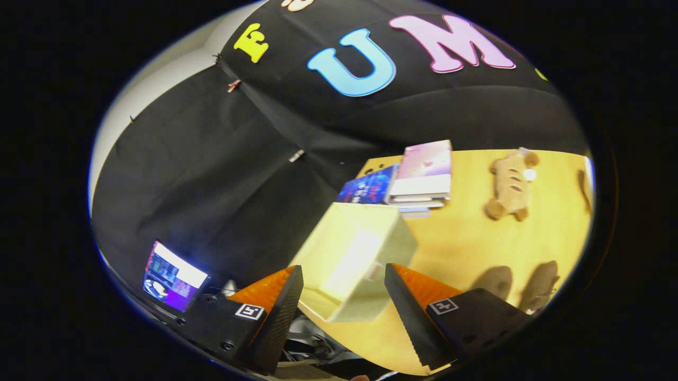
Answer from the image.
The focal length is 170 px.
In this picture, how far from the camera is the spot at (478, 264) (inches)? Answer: Maybe 10.1 in.
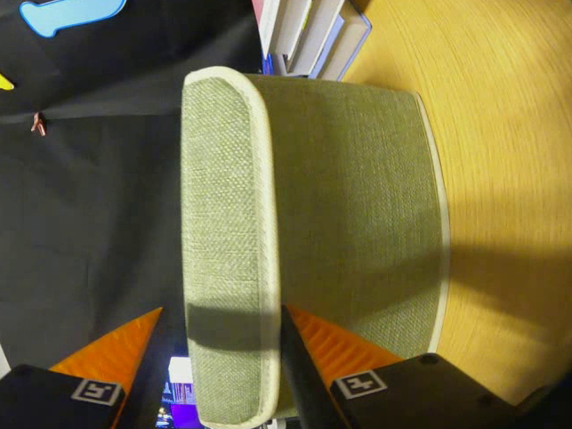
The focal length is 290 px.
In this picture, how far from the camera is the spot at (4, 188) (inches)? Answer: Maybe 35.4 in.
